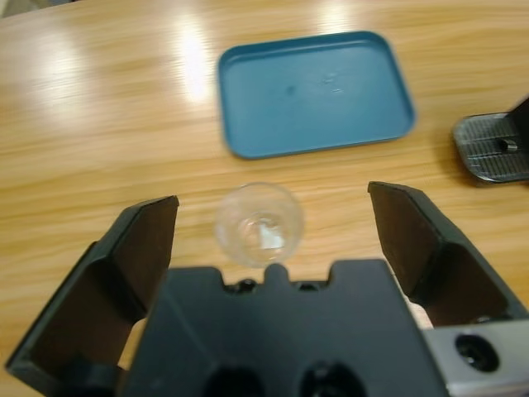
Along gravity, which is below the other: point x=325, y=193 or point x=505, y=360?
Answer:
It's point x=325, y=193.
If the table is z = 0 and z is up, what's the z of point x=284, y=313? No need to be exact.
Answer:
It's 219 mm up.
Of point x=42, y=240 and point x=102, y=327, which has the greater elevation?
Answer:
Point x=102, y=327 is higher.
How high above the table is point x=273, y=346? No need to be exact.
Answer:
It's 223 mm up.
